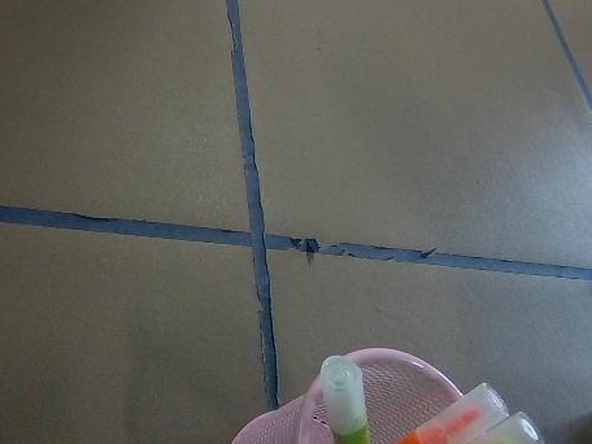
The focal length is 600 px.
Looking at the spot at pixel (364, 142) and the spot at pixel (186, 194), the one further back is the spot at pixel (364, 142).
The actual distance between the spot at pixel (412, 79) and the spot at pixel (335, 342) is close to 0.265 m.
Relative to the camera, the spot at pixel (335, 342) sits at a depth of 0.367 m.
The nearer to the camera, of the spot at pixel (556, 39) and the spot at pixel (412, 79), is the spot at pixel (412, 79).
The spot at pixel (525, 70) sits 0.616 m from the camera.
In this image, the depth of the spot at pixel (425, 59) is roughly 0.552 m.
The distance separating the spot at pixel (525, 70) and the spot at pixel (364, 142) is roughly 0.252 m.
